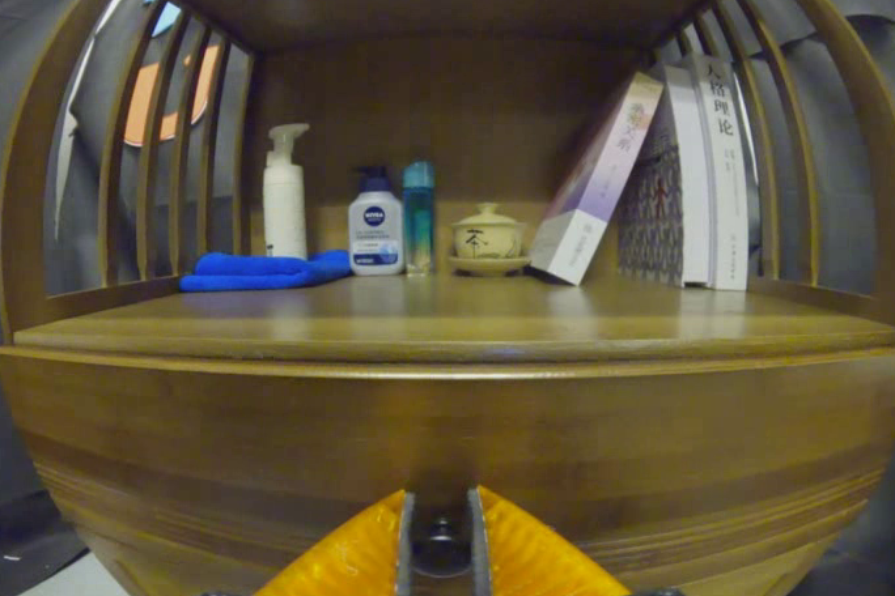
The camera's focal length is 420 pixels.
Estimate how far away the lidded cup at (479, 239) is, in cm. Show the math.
Actual size ~ 7.2 cm
Opposite edges: (452, 239), (524, 239)
Apparent size = 524 - 452 = 72 px
Depth = focal length * actual size / apparent size = 420 * 7.2 / 72 = 42.0 cm
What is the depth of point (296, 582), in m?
0.09
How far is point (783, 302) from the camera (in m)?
0.23
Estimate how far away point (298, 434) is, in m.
0.14
